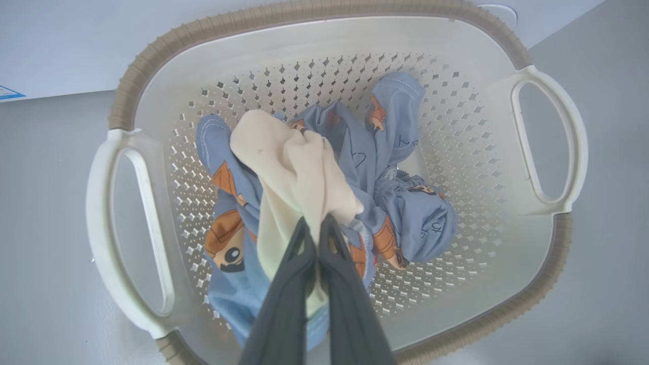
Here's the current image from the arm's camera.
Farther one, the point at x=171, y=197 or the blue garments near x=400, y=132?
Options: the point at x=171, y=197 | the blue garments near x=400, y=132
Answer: the blue garments near x=400, y=132
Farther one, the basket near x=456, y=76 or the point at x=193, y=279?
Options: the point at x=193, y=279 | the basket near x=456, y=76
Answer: the basket near x=456, y=76
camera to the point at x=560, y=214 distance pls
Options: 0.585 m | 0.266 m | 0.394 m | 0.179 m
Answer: 0.179 m
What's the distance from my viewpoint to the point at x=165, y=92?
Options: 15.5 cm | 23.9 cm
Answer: 15.5 cm
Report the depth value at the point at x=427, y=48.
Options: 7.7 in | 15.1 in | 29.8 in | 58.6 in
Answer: 7.7 in
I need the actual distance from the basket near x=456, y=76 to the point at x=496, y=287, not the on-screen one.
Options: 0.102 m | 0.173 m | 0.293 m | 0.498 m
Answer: 0.173 m
